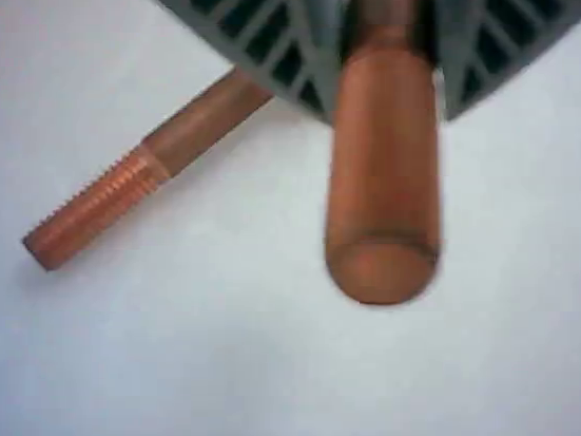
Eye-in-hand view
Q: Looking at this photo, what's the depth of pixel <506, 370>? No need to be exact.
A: It's 25 centimeters away.
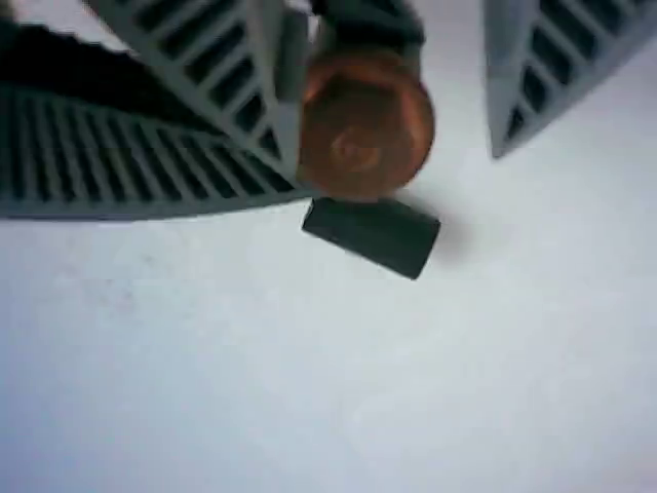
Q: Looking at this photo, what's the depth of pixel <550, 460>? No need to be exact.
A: It's 25 centimeters away.
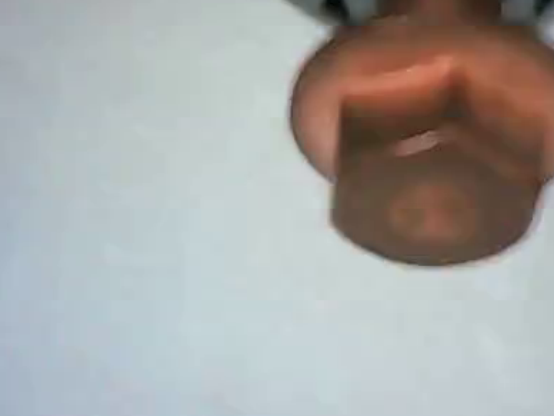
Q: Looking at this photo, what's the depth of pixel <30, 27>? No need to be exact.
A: It's 16 centimeters away.
